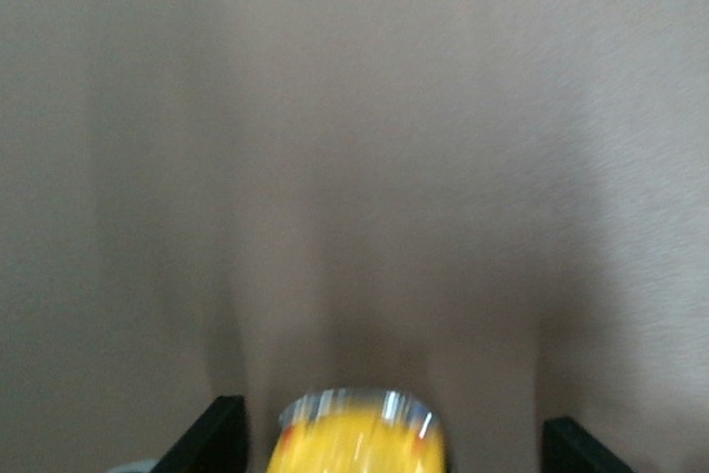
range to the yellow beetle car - 4.6 inches
